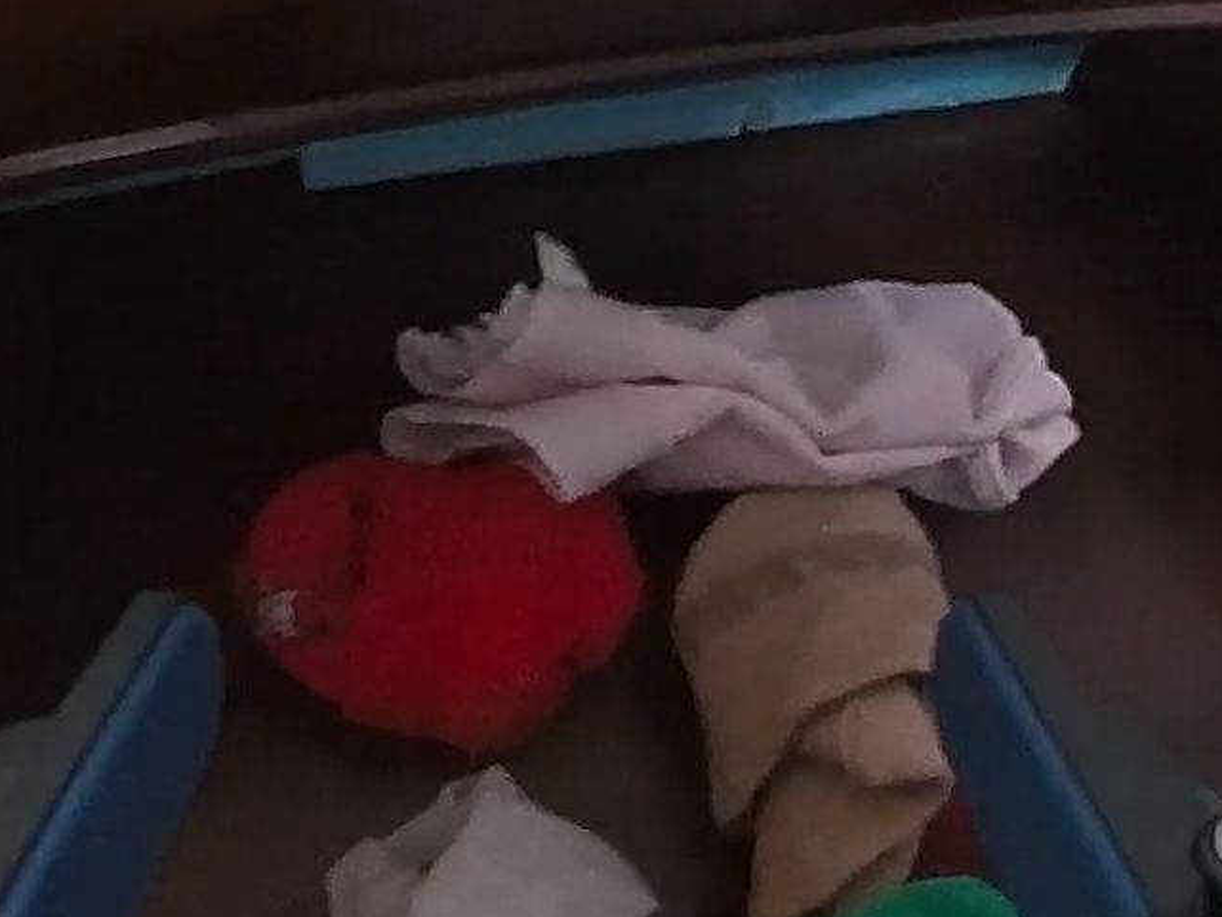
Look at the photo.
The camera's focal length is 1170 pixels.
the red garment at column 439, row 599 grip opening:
7.1cm
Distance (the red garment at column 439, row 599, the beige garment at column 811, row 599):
6.7cm
